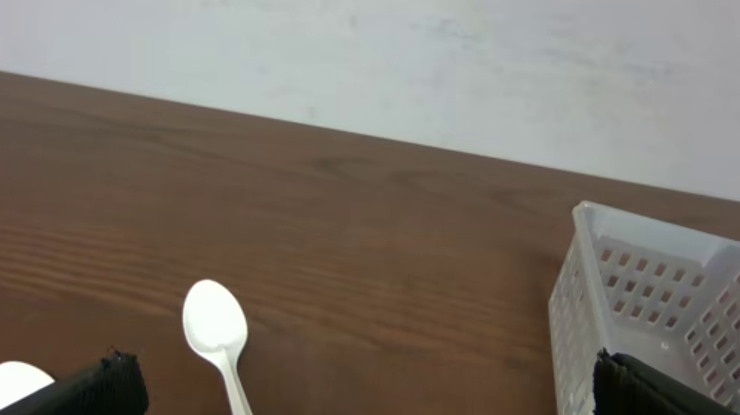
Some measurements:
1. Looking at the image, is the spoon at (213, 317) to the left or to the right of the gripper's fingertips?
left
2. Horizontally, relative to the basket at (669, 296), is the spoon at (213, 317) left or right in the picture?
left
